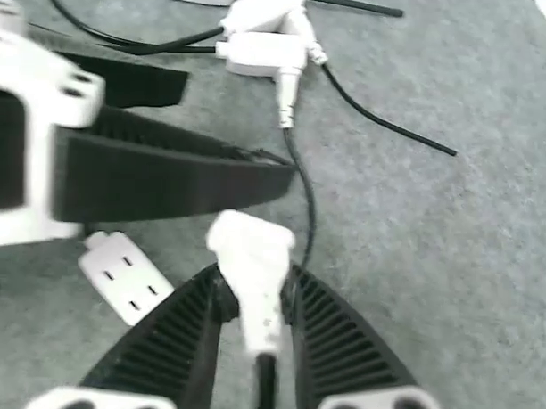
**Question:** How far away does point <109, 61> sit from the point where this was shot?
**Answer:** 147 millimetres from the camera.

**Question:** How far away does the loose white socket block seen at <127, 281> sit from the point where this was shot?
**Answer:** 224 millimetres from the camera.

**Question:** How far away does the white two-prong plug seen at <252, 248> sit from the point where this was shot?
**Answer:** 121 millimetres from the camera.

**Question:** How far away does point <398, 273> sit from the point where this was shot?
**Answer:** 285 millimetres from the camera.

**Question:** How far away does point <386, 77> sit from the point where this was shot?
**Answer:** 311 millimetres from the camera.

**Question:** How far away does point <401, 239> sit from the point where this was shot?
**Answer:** 291 millimetres from the camera.

